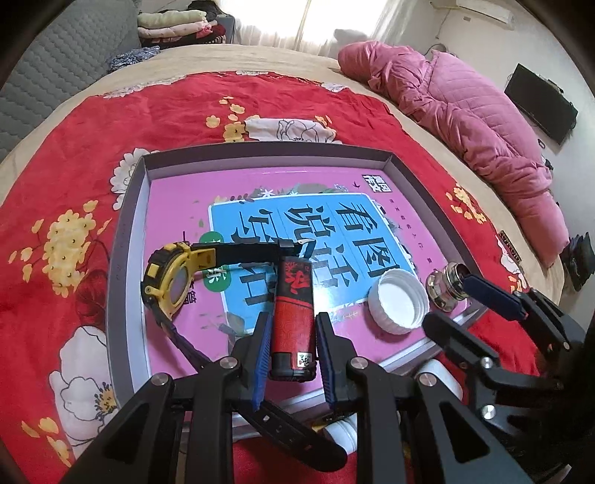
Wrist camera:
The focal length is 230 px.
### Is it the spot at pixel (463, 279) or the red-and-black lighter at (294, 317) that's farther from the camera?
the spot at pixel (463, 279)

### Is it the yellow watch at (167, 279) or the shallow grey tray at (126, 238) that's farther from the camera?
the shallow grey tray

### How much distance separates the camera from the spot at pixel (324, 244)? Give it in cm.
around 18.6 cm

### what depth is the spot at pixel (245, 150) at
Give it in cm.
around 20.7 cm

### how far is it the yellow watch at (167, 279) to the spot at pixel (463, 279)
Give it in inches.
around 8.6 in

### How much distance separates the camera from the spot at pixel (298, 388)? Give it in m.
around 0.123 m

